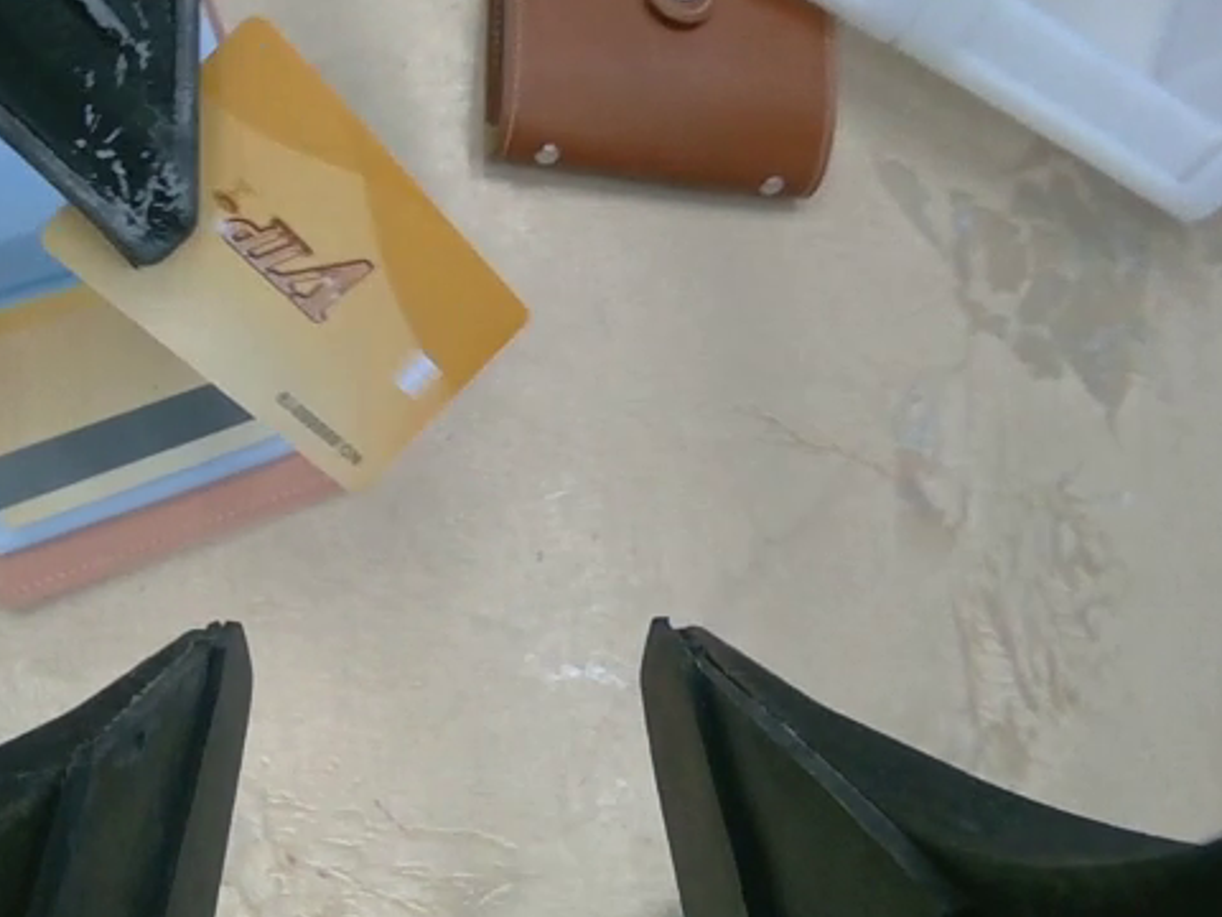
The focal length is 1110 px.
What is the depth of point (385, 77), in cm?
32.3
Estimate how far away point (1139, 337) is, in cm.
37.7
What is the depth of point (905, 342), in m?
0.354
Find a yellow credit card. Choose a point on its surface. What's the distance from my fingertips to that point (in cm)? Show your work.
Where the fingertips would meet: at (444, 675), depth ≈ 14.6 cm
Yellow credit card: at (327, 299), depth ≈ 20.8 cm
Forward = object depth - fingertip depth = 20.8 - 14.6 = 6.2 cm
Right of the fingertips ≈ -2.3 cm
Down from the fingertips ≈ -5.5 cm
Total distance = sqrt(forward^2 + right^2 + down^2) = sqrt(6.2^2 + (-2.3)^2 + (-5.5)^2) = 8.6 cm
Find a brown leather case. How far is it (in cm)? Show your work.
Position in the image: (655, 52)
Edges: (490, 25), (833, 74)
Apparent span = sqrt((833 - 490)^2 + (74 - 25)^2) = 346 px
Physical span ≈ 10.6 cm
Depth = focal length * physical span / apparent span = 1110 * 10.6 / 346 = 34.0 cm
